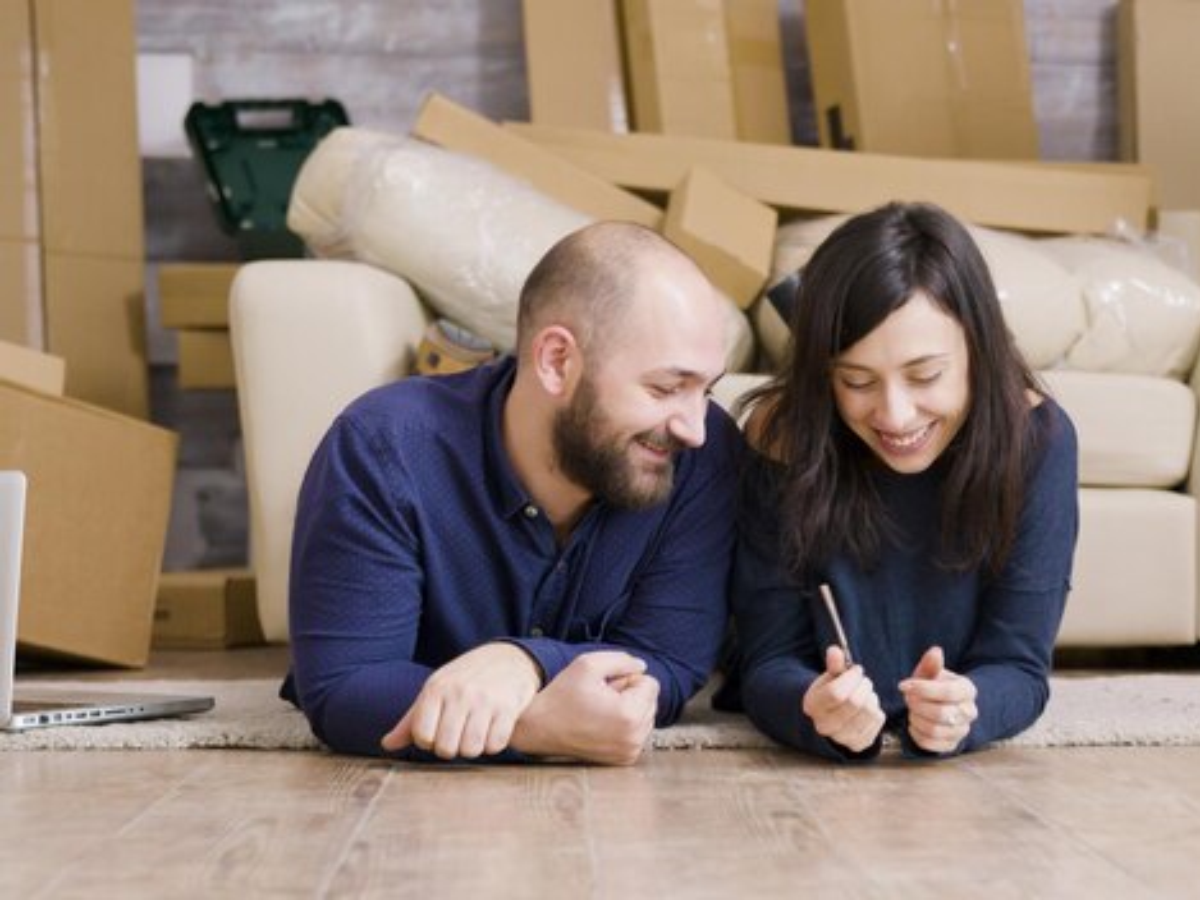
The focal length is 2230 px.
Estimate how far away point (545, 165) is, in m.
3.512
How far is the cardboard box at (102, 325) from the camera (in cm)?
395.1
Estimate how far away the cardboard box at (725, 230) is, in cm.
343.2
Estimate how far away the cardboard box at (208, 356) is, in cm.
393.4
